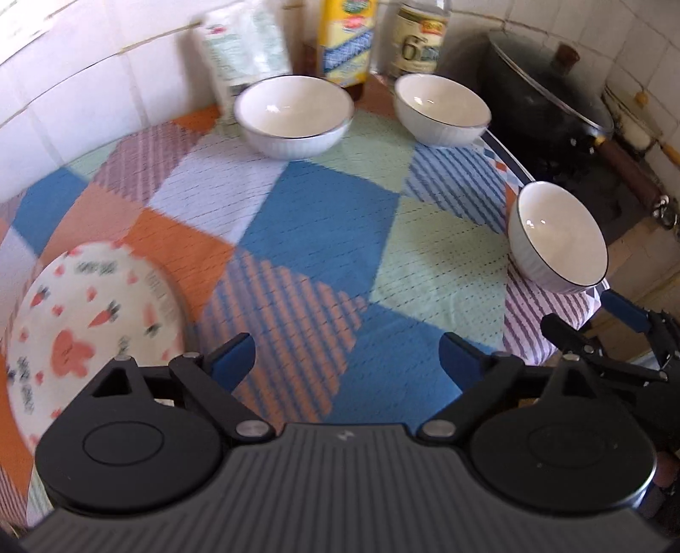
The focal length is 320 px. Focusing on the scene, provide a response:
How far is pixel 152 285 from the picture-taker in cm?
20.5

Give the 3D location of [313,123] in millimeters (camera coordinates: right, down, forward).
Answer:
(-32, -154, 328)

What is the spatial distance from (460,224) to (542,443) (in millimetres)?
283

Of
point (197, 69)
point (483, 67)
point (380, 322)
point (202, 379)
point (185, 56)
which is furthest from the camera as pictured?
point (483, 67)

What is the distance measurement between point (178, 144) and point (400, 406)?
373mm

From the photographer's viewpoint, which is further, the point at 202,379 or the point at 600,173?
the point at 600,173

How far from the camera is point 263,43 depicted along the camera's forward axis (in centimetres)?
29.7

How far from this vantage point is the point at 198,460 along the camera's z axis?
47 mm

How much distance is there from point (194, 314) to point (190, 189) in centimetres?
14.3

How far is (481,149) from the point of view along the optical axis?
14.82 inches

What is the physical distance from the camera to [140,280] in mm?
211

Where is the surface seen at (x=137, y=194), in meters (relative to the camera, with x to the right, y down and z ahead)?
(-0.231, -0.076, 0.296)

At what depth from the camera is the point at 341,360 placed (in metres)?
0.235

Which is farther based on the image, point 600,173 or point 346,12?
point 600,173

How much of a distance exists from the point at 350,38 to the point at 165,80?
0.777 ft

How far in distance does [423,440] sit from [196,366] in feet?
0.225

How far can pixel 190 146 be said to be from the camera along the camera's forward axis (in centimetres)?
33.5

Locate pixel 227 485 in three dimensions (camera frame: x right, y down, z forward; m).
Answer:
(-0.020, 0.039, 0.042)

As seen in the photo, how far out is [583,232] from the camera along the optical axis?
263 mm

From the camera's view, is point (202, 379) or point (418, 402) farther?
point (418, 402)

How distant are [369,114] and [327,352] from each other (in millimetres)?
307

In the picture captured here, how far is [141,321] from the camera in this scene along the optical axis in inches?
8.19

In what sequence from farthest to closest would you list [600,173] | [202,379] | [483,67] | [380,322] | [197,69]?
[600,173] > [483,67] > [197,69] > [380,322] > [202,379]
